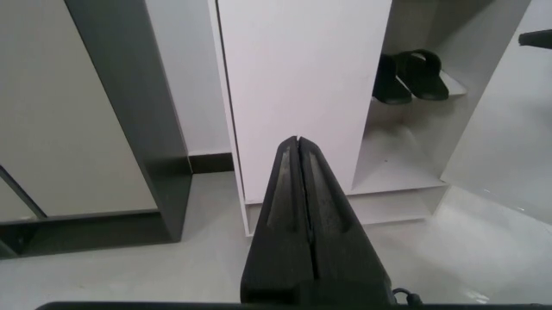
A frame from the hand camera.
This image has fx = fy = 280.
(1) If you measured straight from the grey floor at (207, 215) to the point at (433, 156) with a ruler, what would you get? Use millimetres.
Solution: The distance is about 495 mm.
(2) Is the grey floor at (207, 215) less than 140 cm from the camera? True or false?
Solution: true
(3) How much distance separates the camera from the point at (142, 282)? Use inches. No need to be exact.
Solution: Somewhere near 21 in.
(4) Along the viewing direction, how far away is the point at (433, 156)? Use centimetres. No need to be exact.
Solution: Estimated at 57 cm.
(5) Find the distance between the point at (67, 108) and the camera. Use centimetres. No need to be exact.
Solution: Looks like 37 cm.
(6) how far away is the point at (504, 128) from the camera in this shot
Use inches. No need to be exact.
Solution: Close to 17 in.
